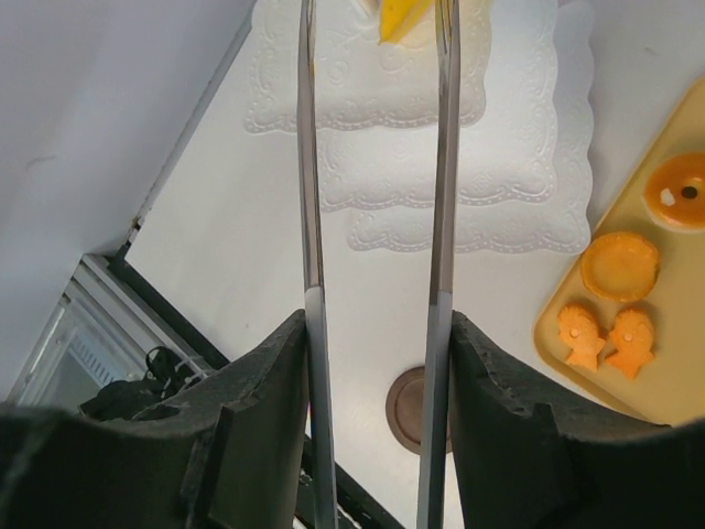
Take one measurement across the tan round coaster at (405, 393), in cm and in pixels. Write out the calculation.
Actual size ≈ 7.5 cm
Opposite edges: (402, 445), (405, 372)
Size in pixels = √((405 - 402)² + (445 - 372)²) = 73 px
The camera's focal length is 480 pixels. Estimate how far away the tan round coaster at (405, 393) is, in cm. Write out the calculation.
Depth = focal length × actual size / size in pixels = 480 × 7.5 / 73 = 49.3 cm
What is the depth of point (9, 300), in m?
0.651
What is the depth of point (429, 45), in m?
0.251
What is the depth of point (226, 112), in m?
0.627
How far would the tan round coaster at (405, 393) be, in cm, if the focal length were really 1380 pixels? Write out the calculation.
Depth = focal length × actual size / size in pixels = 1380 × 7.5 / 73 = 141.8 cm
